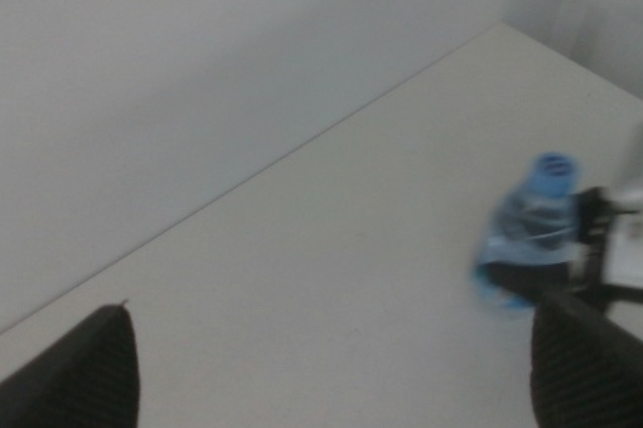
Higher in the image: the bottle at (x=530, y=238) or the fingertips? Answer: the bottle at (x=530, y=238)
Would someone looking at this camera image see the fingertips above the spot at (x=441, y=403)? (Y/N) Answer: Y
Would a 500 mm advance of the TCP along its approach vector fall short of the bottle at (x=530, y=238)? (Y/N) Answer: N
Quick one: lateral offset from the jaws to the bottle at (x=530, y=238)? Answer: right: 160 mm
